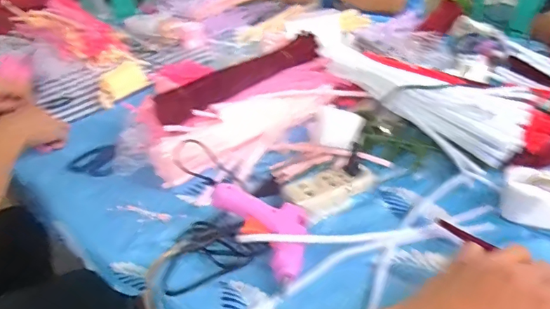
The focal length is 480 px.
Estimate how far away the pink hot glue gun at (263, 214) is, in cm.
49.1
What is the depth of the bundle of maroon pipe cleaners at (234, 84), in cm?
74.4
